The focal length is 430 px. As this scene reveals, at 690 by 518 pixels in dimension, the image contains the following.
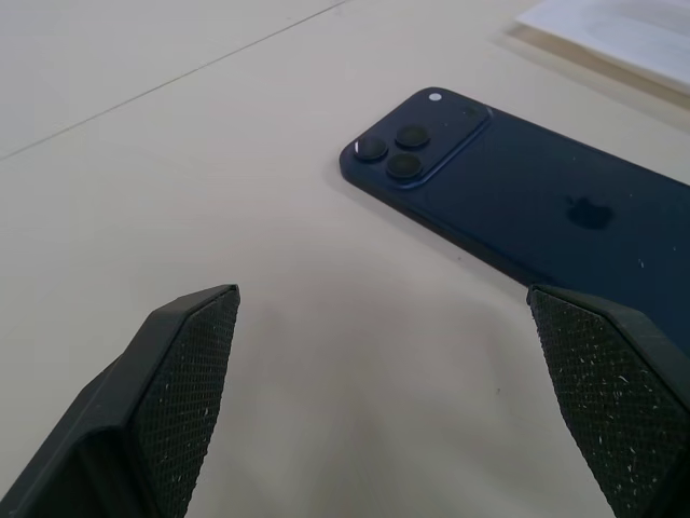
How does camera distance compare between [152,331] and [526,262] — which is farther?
[526,262]

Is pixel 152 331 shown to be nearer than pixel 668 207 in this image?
Yes

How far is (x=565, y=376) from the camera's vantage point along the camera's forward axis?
87 mm

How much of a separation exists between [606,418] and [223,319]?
2.96 inches

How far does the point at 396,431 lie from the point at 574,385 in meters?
0.046

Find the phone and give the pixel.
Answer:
(516, 204)

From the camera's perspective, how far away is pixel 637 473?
6.3cm

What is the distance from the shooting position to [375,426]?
11.2cm

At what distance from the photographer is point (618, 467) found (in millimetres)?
67

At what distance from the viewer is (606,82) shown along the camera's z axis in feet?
0.719

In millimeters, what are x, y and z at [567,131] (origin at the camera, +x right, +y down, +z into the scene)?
(105, -61, 197)

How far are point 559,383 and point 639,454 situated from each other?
27 millimetres

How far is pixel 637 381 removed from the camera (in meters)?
0.064

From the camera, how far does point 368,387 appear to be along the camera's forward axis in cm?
11.9

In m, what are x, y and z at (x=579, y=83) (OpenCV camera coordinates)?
(0.123, -0.094, 0.220)

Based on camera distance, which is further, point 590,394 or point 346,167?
point 346,167

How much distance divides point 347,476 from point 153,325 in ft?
0.208

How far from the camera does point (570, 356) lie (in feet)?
0.277
